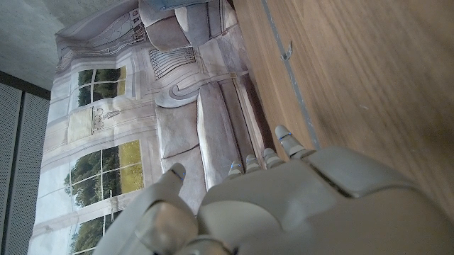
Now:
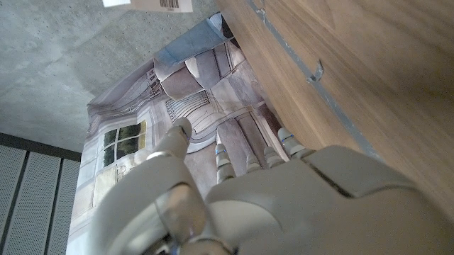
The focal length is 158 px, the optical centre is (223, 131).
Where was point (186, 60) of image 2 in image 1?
[176, 8]
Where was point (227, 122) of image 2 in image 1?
[210, 84]
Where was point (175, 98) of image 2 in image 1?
[160, 48]
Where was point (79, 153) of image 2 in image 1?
[45, 89]
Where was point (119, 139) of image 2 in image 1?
[96, 80]
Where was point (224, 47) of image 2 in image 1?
[218, 3]
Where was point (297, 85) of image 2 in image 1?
[274, 60]
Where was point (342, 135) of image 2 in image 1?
[296, 108]
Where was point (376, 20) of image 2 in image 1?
[324, 20]
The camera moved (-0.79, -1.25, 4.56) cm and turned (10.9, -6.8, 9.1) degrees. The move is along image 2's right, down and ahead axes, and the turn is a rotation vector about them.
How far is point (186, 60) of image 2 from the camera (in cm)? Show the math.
Same point in image 1: (176, 8)
Lens distortion: small, but non-square pixels can throw off triangulation
Estimated depth ≈ 75.0 cm
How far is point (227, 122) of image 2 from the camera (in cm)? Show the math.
Same point in image 1: (210, 84)
Lens distortion: small
Without the rotation = (210, 84) rotated by (-10.9, 6.8, -9.1) degrees = (224, 116)
Disparity in y = 116 - 122 = -6 px, too small to triangulate
Estimated depth ≈ 54.7 cm
